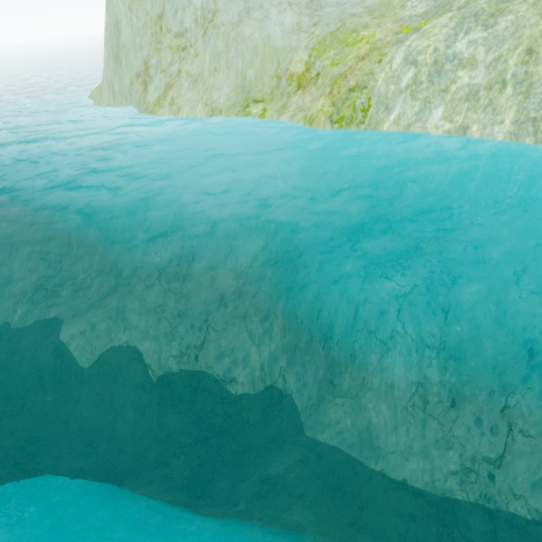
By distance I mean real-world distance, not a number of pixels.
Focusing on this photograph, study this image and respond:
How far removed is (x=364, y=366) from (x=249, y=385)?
16.7 ft

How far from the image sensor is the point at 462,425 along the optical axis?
32.8ft

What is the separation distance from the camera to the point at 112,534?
19.9 feet

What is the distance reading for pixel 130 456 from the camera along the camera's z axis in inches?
644

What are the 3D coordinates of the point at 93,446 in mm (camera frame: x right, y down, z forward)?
(-6712, 6823, 17013)

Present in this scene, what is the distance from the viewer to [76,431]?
17399mm

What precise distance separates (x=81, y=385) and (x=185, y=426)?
472cm

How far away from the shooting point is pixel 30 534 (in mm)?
6231

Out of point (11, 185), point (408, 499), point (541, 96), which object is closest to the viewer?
point (408, 499)

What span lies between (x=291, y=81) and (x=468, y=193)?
33.7ft

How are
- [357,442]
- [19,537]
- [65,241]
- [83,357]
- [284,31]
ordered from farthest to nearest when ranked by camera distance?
[65,241], [284,31], [83,357], [357,442], [19,537]

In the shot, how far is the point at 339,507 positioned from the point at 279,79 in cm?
1744

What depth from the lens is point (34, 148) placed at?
107 ft

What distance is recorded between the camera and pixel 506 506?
9261 mm

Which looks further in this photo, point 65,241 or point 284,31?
point 65,241

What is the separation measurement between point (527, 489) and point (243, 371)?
943 centimetres

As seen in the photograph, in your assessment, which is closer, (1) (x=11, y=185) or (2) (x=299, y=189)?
(2) (x=299, y=189)

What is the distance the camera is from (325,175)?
16.4m

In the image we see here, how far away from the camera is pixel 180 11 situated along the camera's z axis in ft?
79.3

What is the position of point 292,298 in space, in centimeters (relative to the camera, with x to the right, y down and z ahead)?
(75, 91, 1392)

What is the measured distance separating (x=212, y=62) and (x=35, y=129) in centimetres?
2379

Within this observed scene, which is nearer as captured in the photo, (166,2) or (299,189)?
(299,189)

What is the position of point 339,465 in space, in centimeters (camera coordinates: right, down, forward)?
(187, 523, 1105)
